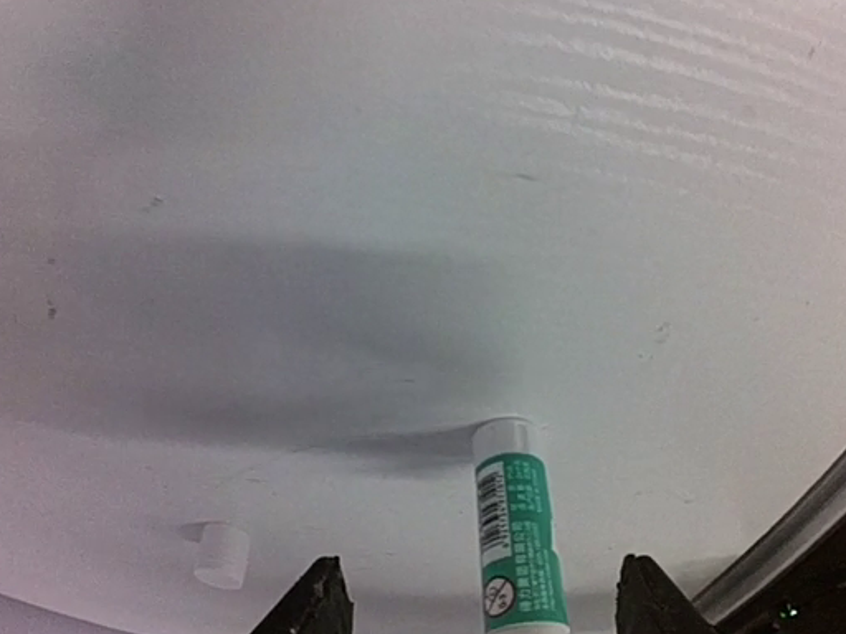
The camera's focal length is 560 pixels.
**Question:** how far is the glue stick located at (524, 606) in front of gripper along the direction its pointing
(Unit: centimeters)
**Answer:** About 1.0 centimeters, forward only.

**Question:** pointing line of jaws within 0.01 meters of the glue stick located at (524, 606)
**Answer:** no

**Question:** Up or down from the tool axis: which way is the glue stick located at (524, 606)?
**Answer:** Move down.

